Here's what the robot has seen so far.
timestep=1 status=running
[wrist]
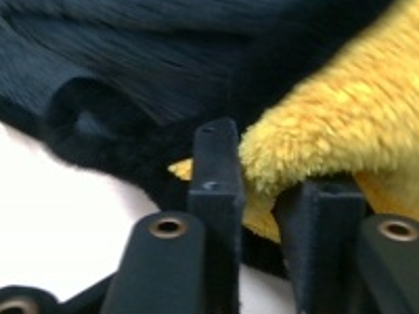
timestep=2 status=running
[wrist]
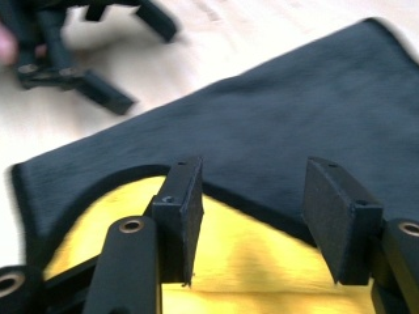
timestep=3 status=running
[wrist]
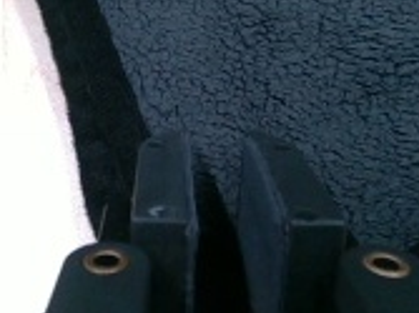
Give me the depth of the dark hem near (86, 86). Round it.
12 centimetres

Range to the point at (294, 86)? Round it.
12 centimetres

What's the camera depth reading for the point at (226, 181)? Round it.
10 centimetres

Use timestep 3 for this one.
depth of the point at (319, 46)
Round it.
13 centimetres

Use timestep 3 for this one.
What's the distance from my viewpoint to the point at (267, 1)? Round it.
14 centimetres

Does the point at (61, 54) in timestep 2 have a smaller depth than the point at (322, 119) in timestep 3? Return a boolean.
false

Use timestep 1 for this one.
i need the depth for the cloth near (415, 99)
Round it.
8 centimetres

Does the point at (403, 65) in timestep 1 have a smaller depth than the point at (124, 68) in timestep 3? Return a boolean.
true

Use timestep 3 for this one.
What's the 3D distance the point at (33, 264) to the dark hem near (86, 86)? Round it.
4 centimetres

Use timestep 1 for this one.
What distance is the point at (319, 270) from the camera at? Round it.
8 centimetres

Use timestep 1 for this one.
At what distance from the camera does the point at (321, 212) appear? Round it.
7 centimetres

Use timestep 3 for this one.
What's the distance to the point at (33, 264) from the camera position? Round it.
12 centimetres

